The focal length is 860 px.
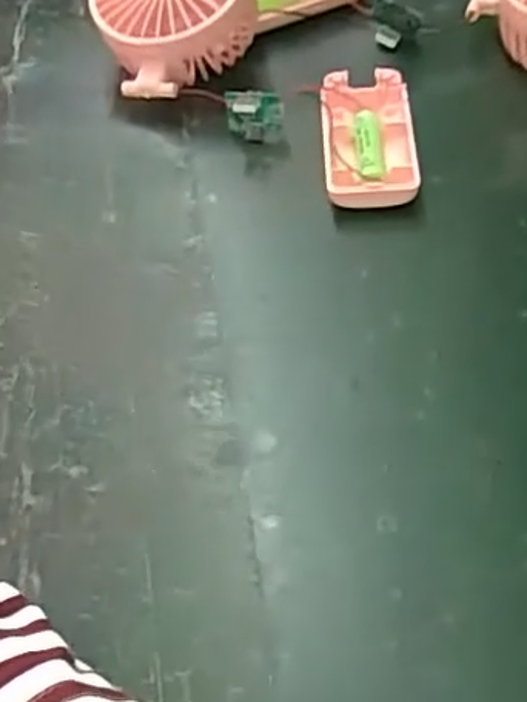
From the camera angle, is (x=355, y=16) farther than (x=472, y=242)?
Yes

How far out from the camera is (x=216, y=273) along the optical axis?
1.382 feet

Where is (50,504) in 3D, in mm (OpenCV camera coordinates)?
(-86, 62, 350)

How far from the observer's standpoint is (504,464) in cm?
34.6

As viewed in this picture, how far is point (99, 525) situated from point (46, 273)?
0.141 m

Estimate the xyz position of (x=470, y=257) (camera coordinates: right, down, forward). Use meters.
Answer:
(0.098, -0.044, 0.408)

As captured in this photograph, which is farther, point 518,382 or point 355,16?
point 355,16

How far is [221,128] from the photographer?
19.04 inches

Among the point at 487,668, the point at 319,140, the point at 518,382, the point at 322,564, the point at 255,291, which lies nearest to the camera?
the point at 487,668

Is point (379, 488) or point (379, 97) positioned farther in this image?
point (379, 97)

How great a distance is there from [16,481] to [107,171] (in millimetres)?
185

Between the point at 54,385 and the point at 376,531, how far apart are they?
0.518 feet

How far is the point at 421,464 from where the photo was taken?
0.348 meters

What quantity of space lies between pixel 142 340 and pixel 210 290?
4.2 centimetres

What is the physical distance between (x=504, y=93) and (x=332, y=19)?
11.9 centimetres

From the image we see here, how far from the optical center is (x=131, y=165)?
0.472 m

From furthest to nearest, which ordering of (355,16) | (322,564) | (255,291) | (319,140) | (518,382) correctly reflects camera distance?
(355,16)
(319,140)
(255,291)
(518,382)
(322,564)

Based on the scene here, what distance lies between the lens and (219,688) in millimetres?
299

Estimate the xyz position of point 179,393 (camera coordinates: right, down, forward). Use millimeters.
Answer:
(-36, 19, 378)

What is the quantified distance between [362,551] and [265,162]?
0.750 feet

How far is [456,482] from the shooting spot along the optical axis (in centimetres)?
34.2

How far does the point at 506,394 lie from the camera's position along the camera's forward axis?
36.3 cm

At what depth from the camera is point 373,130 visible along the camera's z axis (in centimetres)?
45.5
